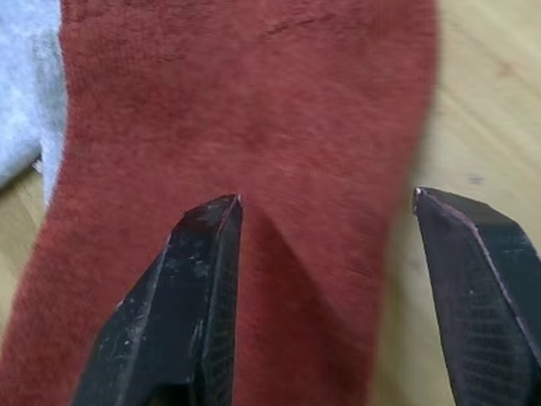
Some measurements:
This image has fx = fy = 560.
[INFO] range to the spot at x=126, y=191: 4.7 inches
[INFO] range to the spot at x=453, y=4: 5.2 inches
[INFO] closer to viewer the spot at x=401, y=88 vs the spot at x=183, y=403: the spot at x=183, y=403
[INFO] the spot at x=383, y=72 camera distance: 4.9 inches
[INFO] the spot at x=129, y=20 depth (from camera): 5.0 inches
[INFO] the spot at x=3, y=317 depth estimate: 5.7 inches
